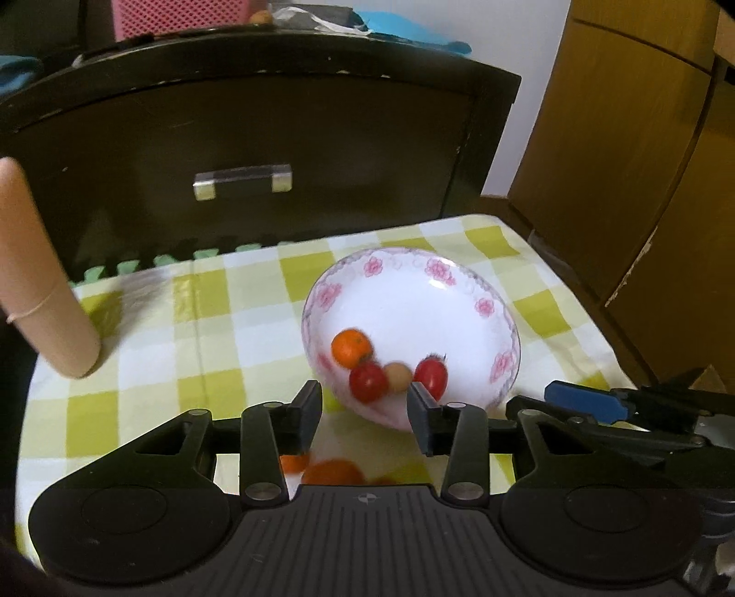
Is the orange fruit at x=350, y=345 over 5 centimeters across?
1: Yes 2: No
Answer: 2
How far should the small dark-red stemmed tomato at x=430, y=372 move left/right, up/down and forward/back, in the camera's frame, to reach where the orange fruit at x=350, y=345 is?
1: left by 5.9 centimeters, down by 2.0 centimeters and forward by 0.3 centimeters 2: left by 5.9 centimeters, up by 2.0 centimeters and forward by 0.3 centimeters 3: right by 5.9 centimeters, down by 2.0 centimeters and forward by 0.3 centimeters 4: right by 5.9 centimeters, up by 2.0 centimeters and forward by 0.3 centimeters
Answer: 2
